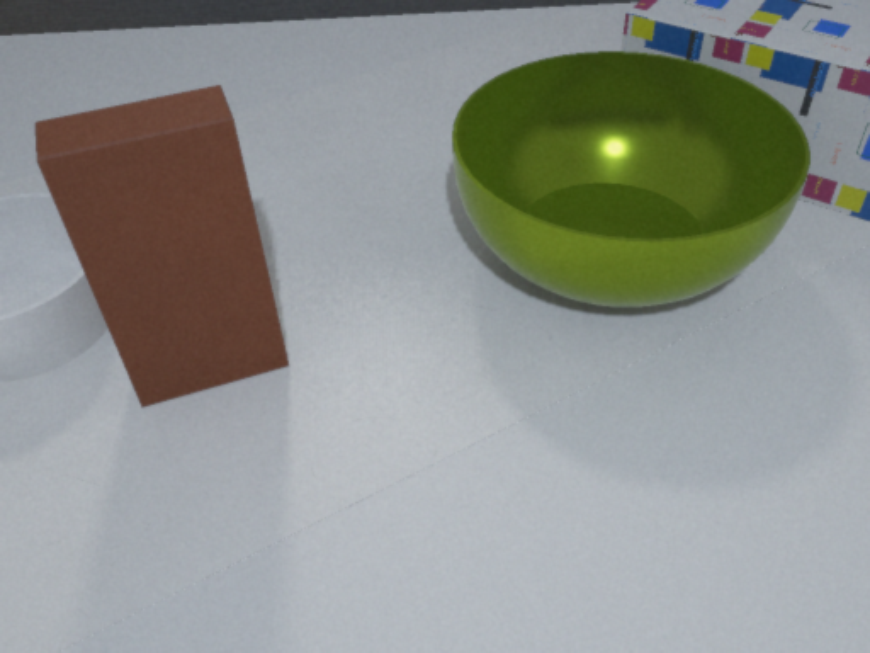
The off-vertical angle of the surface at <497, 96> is 3°.
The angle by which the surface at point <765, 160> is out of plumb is 16°.
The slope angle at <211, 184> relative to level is 90°.
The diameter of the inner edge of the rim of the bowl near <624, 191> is 13.8 centimetres.
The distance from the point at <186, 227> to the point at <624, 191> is 21.9 centimetres.
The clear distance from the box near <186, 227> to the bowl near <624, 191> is 8.3 centimetres.
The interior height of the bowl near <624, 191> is 5.5 centimetres.
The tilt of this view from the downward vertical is 46°.
